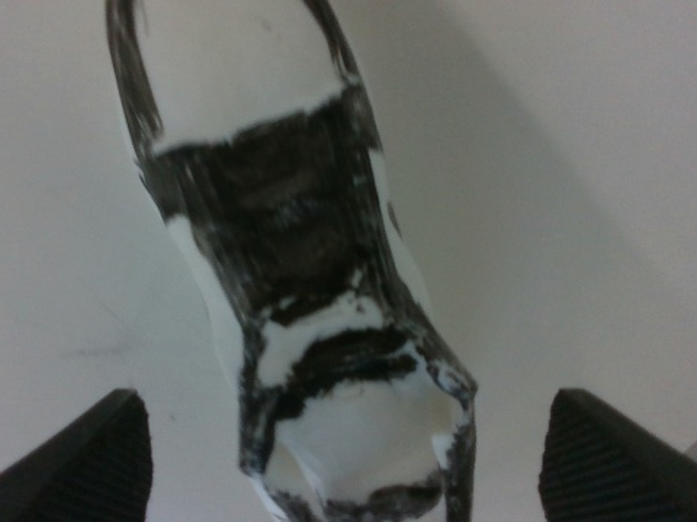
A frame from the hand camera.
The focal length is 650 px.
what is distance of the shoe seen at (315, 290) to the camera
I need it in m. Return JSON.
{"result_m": 0.111}
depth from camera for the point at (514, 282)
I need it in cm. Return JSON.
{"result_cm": 19.2}
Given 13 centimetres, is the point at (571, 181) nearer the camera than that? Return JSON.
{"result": false}
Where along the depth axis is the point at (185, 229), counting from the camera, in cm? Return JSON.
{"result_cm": 11.4}
